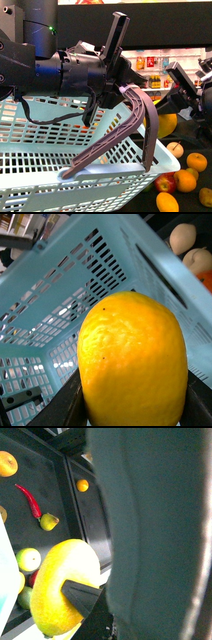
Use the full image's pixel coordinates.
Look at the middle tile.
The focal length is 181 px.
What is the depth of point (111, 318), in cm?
7.1
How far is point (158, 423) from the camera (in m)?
0.070
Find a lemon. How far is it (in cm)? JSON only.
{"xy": [133, 361], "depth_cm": 6.6}
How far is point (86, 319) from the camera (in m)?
0.082
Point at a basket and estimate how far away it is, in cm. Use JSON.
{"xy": [70, 291], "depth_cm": 33.7}
